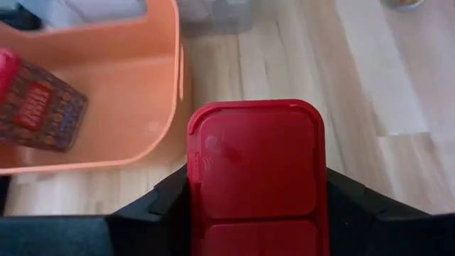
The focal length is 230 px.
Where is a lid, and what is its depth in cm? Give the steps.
Position in the image: (257, 151)
Opposite edges: (190, 181), (325, 176)
Apparent size = √((325 − 190)² + (181 − 176)²) = 135 px
Real size ≈ 4.6 cm
Depth = focal length × real size / apparent size = 230 × 4.6 / 135 = 7.8 cm
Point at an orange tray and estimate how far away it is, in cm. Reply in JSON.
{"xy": [117, 60], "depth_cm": 23.7}
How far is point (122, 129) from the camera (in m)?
0.22
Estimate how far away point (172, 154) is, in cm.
19.4
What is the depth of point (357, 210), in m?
0.06
